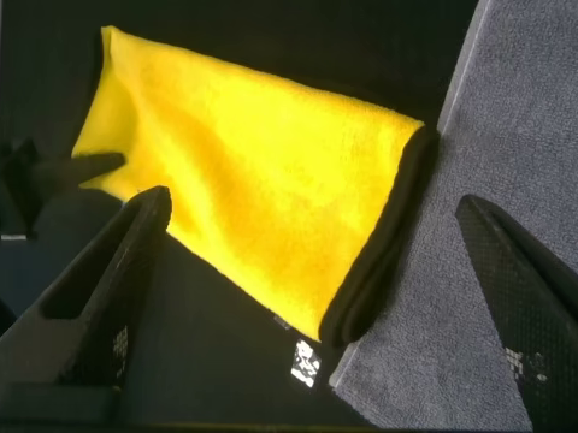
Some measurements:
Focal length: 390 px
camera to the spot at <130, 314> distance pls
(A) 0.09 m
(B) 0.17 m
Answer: A
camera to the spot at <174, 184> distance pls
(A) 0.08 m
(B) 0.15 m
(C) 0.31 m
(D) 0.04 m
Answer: C
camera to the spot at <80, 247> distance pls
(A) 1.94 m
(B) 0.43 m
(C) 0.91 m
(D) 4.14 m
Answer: B
